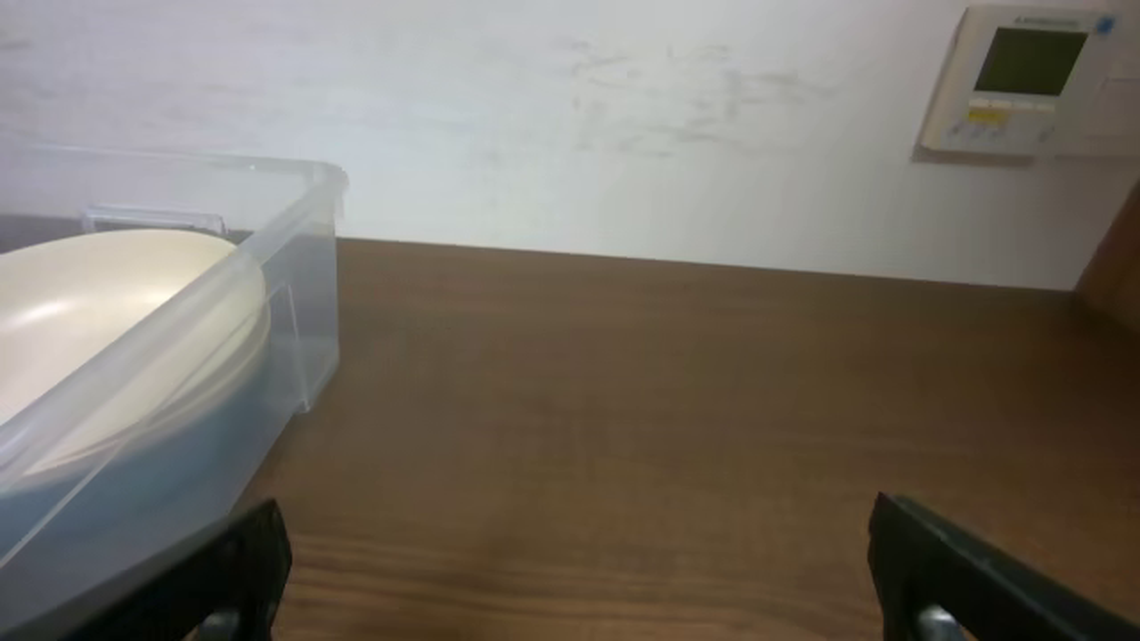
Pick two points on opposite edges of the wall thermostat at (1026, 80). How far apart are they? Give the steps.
Actual size ≈ 13.6 cm
Endpoints: (943, 75), (1098, 86)
Size in pixels = sqrt((1098 - 943)^2 + (86 - 75)^2) = 155 px
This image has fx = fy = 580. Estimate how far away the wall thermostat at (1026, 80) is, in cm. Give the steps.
Depth = focal length * actual size / size in pixels = 580 * 13.6 / 155 = 50.9 cm
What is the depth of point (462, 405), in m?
0.392
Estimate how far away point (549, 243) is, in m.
0.618
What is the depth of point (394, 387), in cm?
40.3
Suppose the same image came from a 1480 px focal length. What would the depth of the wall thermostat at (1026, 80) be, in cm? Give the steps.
Depth = focal length * actual size / size in pixels = 1480 * 13.6 / 155 = 129.9 cm
